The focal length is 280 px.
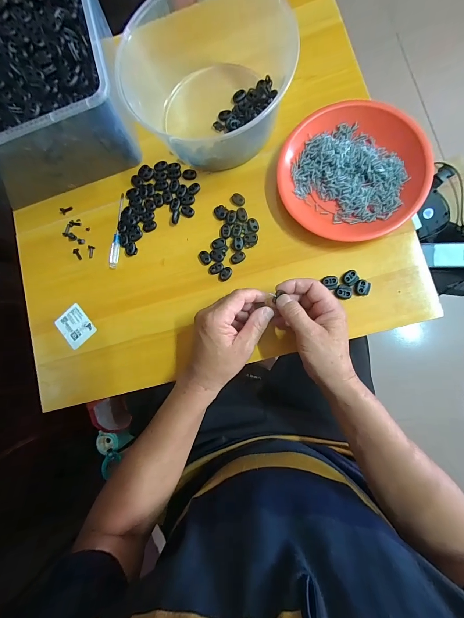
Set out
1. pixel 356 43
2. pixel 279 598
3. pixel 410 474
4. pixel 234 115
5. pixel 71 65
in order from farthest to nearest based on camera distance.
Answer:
pixel 356 43
pixel 234 115
pixel 71 65
pixel 410 474
pixel 279 598

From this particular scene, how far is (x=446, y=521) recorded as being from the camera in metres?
0.285

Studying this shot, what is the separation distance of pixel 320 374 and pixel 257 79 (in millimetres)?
451

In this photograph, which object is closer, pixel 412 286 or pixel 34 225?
pixel 412 286

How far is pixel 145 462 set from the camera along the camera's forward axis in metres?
0.323

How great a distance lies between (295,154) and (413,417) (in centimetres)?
87.7

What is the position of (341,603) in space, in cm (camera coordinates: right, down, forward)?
(7.8, 21.2, 20.0)

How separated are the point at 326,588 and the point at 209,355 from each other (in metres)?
0.214

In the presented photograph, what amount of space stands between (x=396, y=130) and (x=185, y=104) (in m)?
0.320

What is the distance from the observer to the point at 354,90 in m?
0.414

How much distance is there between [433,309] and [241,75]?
0.453 m

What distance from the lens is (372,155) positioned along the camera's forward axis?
0.378m

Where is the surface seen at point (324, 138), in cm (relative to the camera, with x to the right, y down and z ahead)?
(12.9, -23.8, 39.0)

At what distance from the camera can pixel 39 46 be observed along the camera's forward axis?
14.27 inches

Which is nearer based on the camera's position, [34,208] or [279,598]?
[279,598]

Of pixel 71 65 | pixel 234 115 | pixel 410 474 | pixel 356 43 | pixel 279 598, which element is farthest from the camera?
pixel 356 43

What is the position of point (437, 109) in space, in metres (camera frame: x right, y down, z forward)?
(0.990, -0.960, 1.344)

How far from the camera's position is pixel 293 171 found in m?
0.399

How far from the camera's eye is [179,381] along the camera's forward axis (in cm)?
34.9

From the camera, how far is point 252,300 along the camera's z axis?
1.124 feet

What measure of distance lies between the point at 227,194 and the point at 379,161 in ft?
0.697

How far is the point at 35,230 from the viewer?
0.464m

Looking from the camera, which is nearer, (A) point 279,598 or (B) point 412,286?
(A) point 279,598
